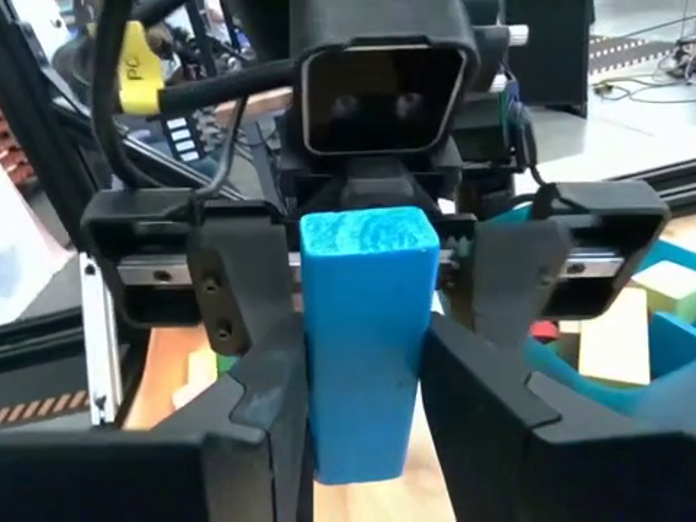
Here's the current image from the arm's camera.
more distant of the spot at pixel 105,402 / the spot at pixel 367,444 ... the spot at pixel 105,402
closest between the spot at pixel 300,384 and the spot at pixel 386,148 ... the spot at pixel 300,384
direct distance the spot at pixel 367,444–the spot at pixel 386,247 ... 5.6 centimetres
range to the spot at pixel 550,286 ... 14.8 centimetres
the spot at pixel 386,247 vs the spot at pixel 179,448 closest ... the spot at pixel 179,448
the spot at pixel 386,148 → the spot at pixel 179,448 length ... 13.2 centimetres
